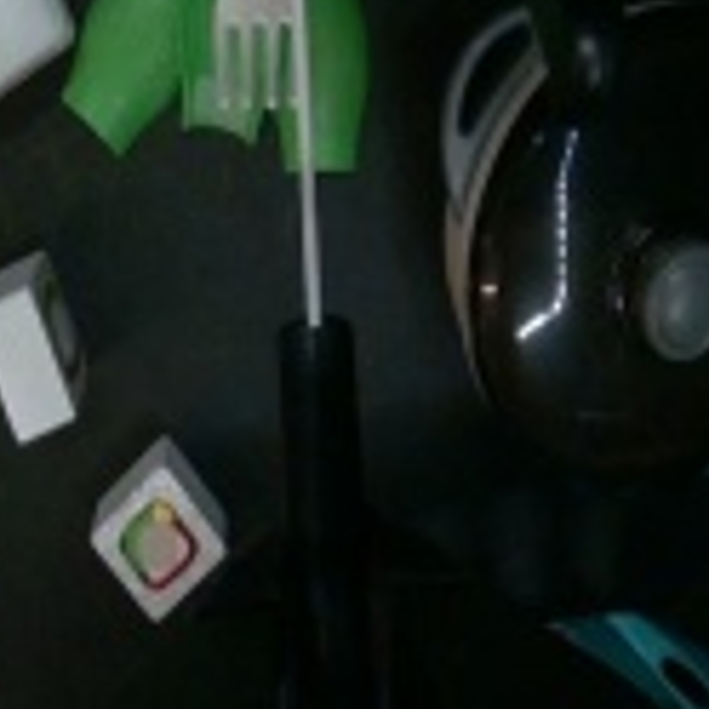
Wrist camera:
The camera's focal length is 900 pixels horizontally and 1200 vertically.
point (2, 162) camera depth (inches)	12
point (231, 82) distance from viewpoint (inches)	11
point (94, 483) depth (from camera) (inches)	13
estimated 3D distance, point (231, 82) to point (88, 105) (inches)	2
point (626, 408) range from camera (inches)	11
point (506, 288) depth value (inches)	11
